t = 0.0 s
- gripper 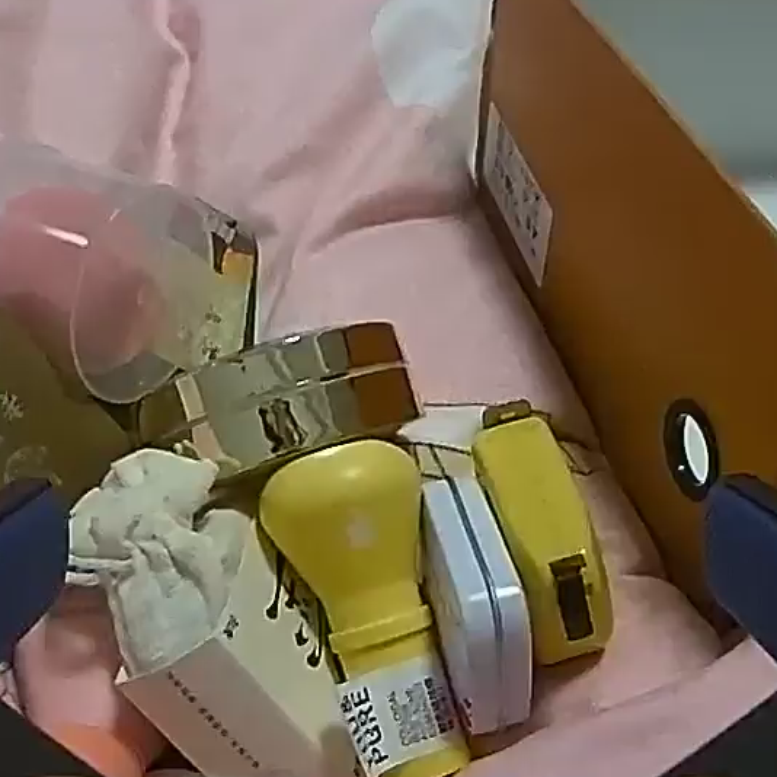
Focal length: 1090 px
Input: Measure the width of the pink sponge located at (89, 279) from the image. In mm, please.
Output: Around 52 mm
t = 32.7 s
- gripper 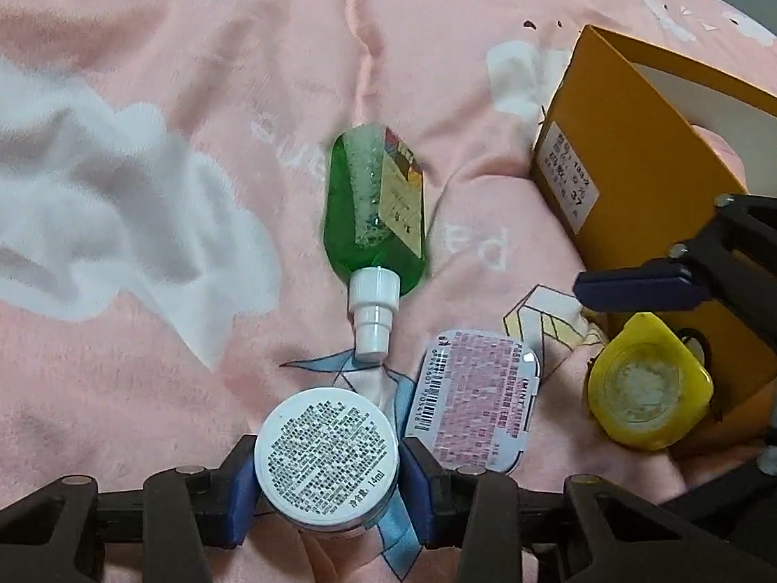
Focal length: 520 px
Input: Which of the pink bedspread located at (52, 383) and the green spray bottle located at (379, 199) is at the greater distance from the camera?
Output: The green spray bottle
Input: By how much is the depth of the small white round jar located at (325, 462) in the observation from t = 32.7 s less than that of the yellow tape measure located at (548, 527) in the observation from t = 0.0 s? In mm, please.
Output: 107 mm
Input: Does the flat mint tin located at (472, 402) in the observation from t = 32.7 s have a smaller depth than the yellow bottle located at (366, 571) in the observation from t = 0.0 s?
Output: Yes
